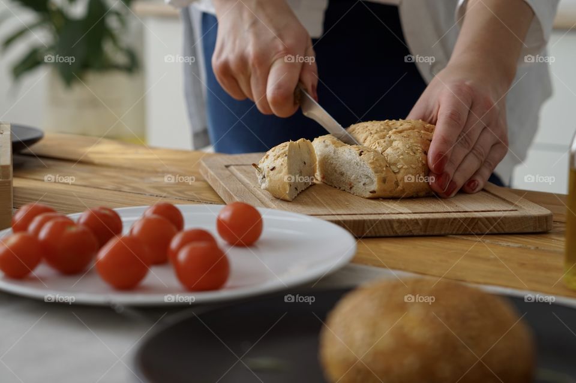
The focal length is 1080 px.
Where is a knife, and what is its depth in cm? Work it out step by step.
Pixel: (321, 116)
Opposite edges: (295, 92), (359, 144)
Apparent size = sqrt((359 - 295)^2 + (144 - 92)^2) = 82 px
Physical size: about 7.9 cm
Distance from the camera = focal length * physical size / apparent size = 1080 * 7.9 / 82 = 104.0 cm
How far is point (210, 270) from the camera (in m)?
0.681
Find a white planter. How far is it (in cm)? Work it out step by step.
Pixel: (96, 105)
Opposite edges: (46, 103), (143, 108)
Apparent size = sqrt((143 - 46)^2 + (108 - 103)^2) = 97 px
Physical size: about 23.9 cm
Distance from the camera = focal length * physical size / apparent size = 1080 * 23.9 / 97 = 266.1 cm
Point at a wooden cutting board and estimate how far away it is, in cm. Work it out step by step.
Pixel: (383, 210)
Opposite edges: (207, 181), (551, 227)
Apparent size = sqrt((551 - 207)^2 + (227 - 181)^2) = 347 px
Physical size: about 29.5 cm
Distance from the camera = focal length * physical size / apparent size = 1080 * 29.5 / 347 = 91.8 cm
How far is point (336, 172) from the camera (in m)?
0.990
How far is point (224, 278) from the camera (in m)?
0.688
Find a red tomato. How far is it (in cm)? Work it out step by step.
Pixel: (68, 246)
Opposite edges: (42, 228), (90, 262)
Apparent size = sqrt((90 - 42)^2 + (262 - 228)^2) = 59 px
Physical size: about 3.9 cm
Distance from the camera = focal length * physical size / apparent size = 1080 * 3.9 / 59 = 71.4 cm
